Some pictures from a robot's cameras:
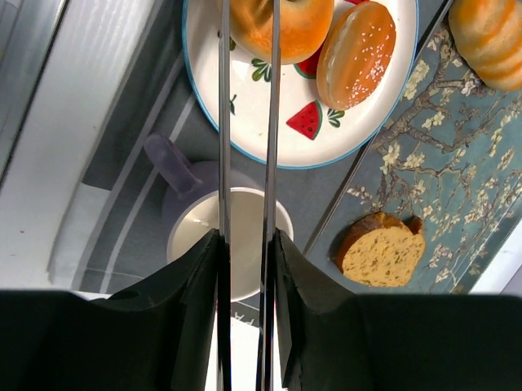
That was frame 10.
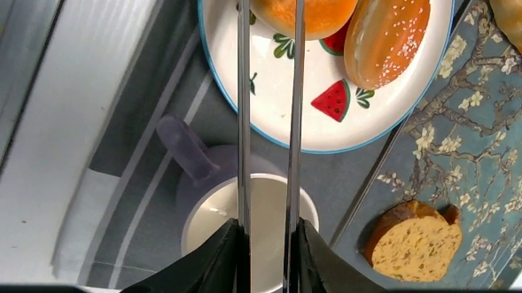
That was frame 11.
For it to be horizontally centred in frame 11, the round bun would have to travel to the left.
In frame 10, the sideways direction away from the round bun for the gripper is left.
